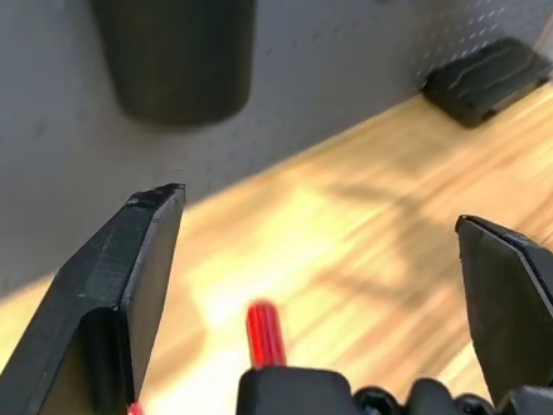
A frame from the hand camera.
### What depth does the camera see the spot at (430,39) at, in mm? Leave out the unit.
509

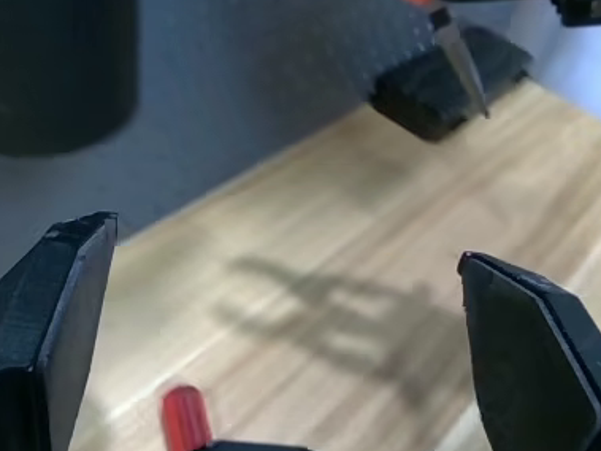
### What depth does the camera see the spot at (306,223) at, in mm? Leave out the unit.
471

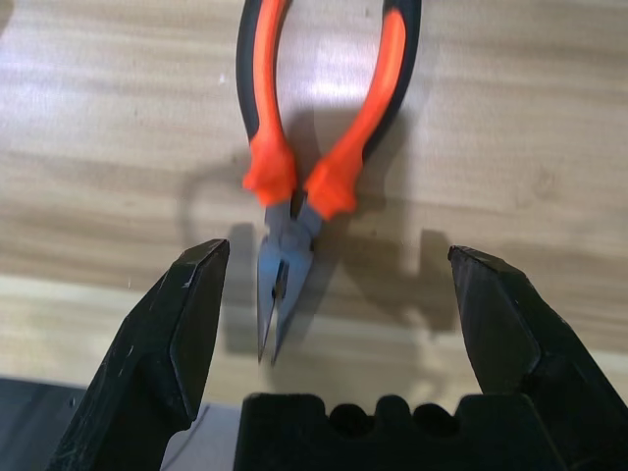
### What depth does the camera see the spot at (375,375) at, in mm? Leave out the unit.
184

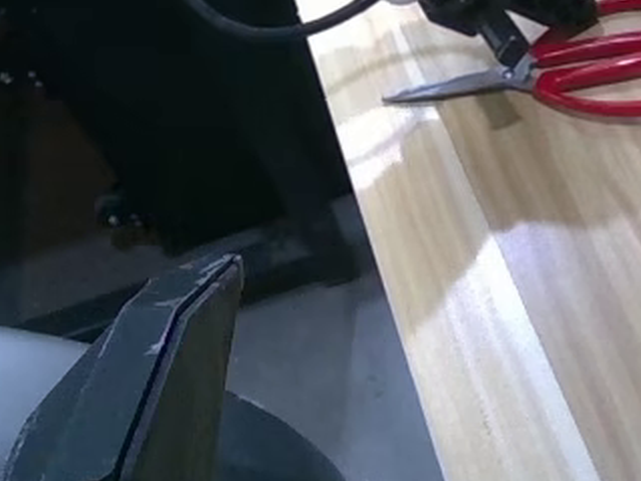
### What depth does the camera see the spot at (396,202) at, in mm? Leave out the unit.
382

